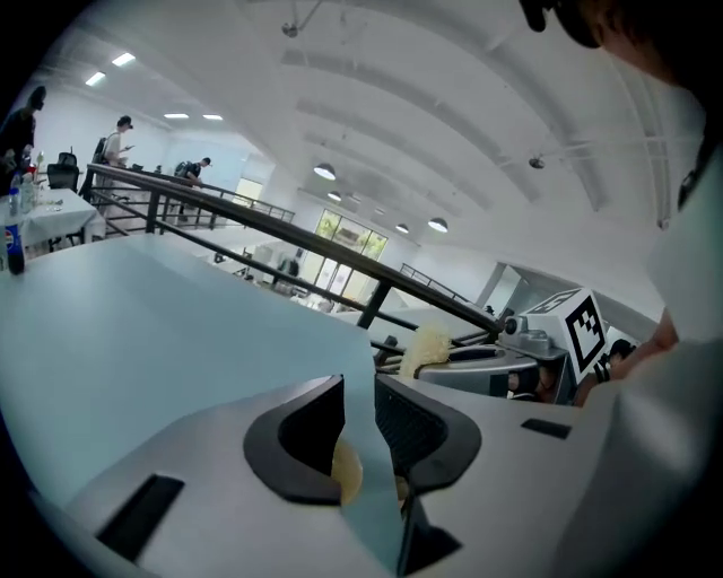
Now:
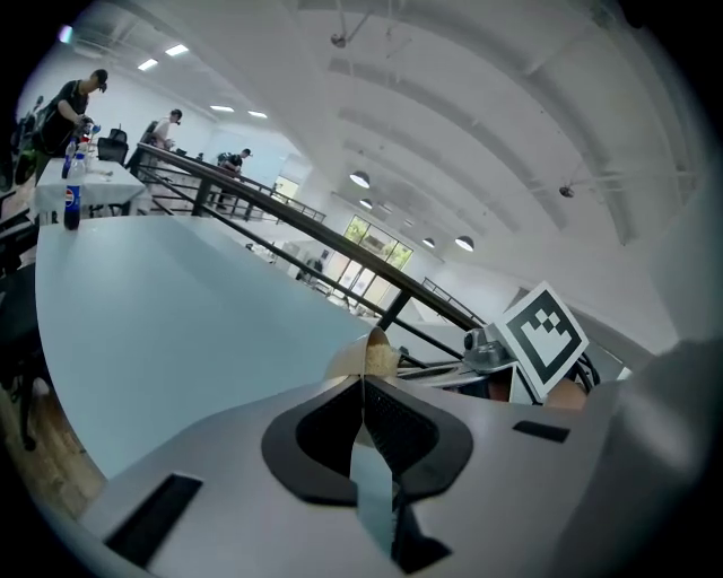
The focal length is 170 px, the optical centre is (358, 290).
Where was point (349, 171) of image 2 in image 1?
[313, 164]
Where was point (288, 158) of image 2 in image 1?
[249, 159]
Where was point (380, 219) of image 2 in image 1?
[350, 210]
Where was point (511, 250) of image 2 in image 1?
[484, 226]
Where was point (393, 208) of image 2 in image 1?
[363, 197]
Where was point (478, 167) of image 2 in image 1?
[444, 148]
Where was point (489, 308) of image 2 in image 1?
[469, 286]
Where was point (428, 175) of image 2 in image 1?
[395, 161]
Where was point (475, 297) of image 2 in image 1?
[454, 277]
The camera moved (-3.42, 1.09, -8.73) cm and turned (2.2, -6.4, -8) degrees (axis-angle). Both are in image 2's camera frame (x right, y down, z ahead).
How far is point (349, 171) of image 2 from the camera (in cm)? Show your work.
Same point in image 1: (313, 164)
Lens distortion: too large to triangulate
Estimated depth ≈ 535.7 cm
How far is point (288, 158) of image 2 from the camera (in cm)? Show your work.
Same point in image 1: (249, 159)
Lens distortion: too large to triangulate
Estimated depth ≈ 458.4 cm
